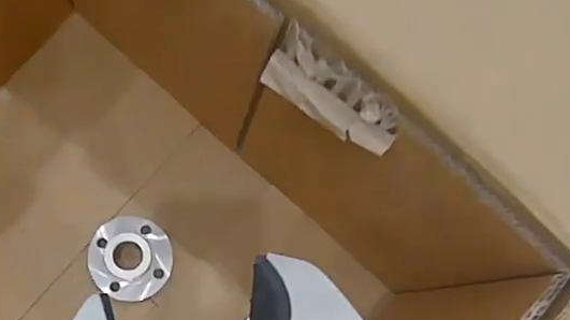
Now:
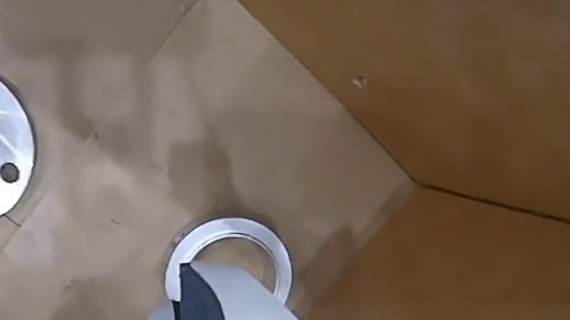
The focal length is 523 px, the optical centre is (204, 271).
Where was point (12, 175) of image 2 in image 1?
[160, 275]
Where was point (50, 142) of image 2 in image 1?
[181, 259]
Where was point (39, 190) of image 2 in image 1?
[171, 284]
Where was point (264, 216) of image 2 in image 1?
hidden
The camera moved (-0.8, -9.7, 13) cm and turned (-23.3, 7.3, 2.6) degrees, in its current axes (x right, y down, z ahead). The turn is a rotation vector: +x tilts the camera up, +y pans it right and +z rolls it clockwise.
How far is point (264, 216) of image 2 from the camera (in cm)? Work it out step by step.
In image 1: hidden, so can't triangulate
Estimated depth ≈ 21.2 cm
